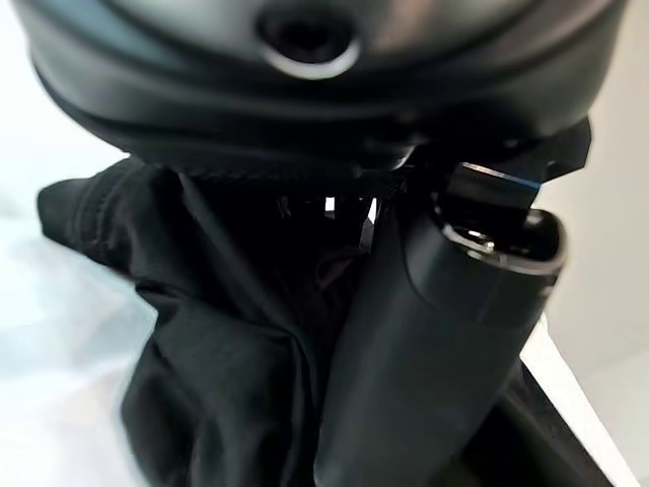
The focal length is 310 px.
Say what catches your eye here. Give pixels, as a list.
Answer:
- gathered black cloth [213, 344]

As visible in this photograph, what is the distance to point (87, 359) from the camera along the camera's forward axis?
0.337ft

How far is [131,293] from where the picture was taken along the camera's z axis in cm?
11.0

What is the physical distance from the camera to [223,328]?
0.270 feet

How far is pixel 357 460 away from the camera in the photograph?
0.082m

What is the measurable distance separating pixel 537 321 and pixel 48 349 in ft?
0.474

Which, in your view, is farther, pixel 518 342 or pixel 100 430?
pixel 100 430

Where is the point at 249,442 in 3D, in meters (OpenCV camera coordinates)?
(-0.021, 0.045, 0.074)

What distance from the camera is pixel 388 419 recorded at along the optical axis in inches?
2.90

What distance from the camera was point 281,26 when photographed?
4.3cm

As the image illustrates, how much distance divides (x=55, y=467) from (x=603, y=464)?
267mm

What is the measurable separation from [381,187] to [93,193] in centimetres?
9.6

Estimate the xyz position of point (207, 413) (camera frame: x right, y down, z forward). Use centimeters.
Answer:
(-3.5, 4.2, 8.2)

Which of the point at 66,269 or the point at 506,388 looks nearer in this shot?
the point at 506,388

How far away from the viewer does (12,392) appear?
0.092 m

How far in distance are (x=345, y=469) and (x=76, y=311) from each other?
10.4 cm

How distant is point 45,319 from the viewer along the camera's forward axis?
0.346 ft
